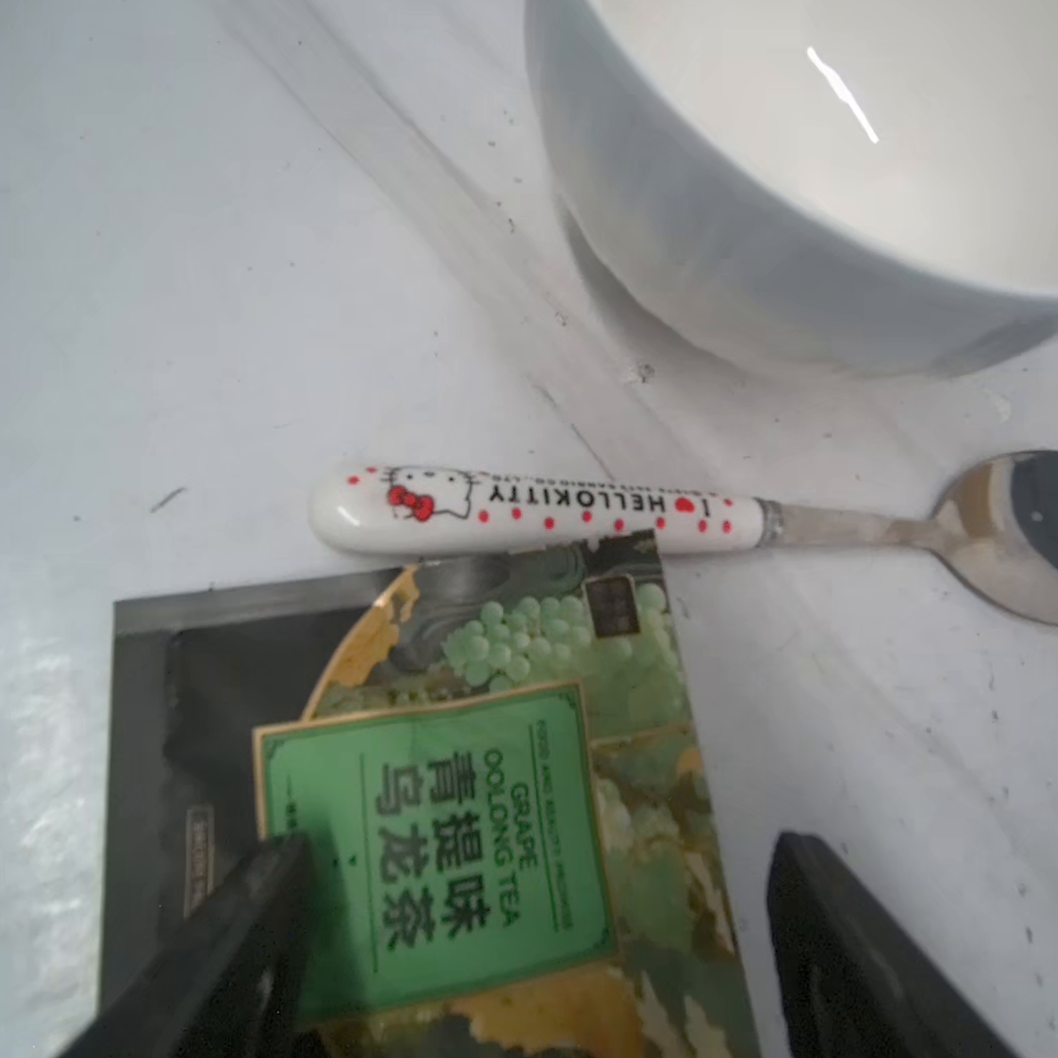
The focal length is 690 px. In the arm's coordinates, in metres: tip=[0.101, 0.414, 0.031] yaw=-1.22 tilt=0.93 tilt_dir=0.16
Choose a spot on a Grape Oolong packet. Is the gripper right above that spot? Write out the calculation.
Grape Oolong packet: pixel (436, 773)
Going straight down, the gripper lands at: (537, 872)
Error right in the picture ~ -0.014 m
Error up in the picture ~ 0.013 m
Picture right, in the arm's axes = (cos(yaw), sin(yaw)) = (cos(-1.22), sin(-1.22)) = (0.344, -0.939)
Picture up, in the arm's axes = (-sin(yaw), cos(yaw)) = (0.939, 0.344)
Move = error right * picture right + error up * picture up = -0.014 * (0.344, -0.939) + 0.013 * (0.939, 0.344) = (0.007, 0.018) m
New position = tip + move = (0.101, 0.414) + (0.007, 0.018) = (0.108, 0.432) m
Distance to move = sqrt(0.007**2 + 0.018**2) = 0.019 m
Lined up (within 0.02 m)? 0.019 < 0.02, so yes
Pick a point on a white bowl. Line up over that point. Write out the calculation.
White bowl: pixel (651, 237)
Going straight down, the gripper lands at: (537, 872)
Error right in the picture ~ 0.008 m
Error up in the picture ~ 0.080 m
Picture right, in the arm's axes = (cos(yaw), sin(yaw)) = (cos(-1.22), sin(-1.22)) = (0.344, -0.939)
Picture up, in the arm's axes = (-sin(yaw), cos(yaw)) = (0.939, 0.344)
Move = error right * picture right + error up * picture up = 0.008 * (0.344, -0.939) + 0.080 * (0.939, 0.344) = (0.078, 0.020) m
New position = tip + move = (0.101, 0.414) + (0.078, 0.020) = (0.179, 0.434) m
Distance to move = sqrt(0.078**2 + 0.020**2) = 0.081 m
Lined up before the move (within 0.02 m)? 0.081 >= 0.02, so no
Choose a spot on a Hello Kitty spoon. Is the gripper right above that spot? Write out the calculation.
Hello Kitty spoon: pixel (541, 507)
Going straight down, the gripper lands at: (537, 872)
Error right in the picture ~ 0.000 m
Error up in the picture ~ 0.053 m
Picture right, in the arm's axes = (cos(yaw), sin(yaw)) = (cos(-1.22), sin(-1.22)) = (0.344, -0.939)
Picture up, in the arm's axes = (-sin(yaw), cos(yaw)) = (0.939, 0.344)
Move = error right * picture right + error up * picture up = 0.000 * (0.344, -0.939) + 0.053 * (0.939, 0.344) = (0.050, 0.018) m
New position = tip + move = (0.101, 0.414) + (0.050, 0.018) = (0.151, 0.432) m
Distance to move = sqrt(0.050**2 + 0.018**2) = 0.053 m
Lined up (within 0.02 m)? 0.053 >= 0.02, so no
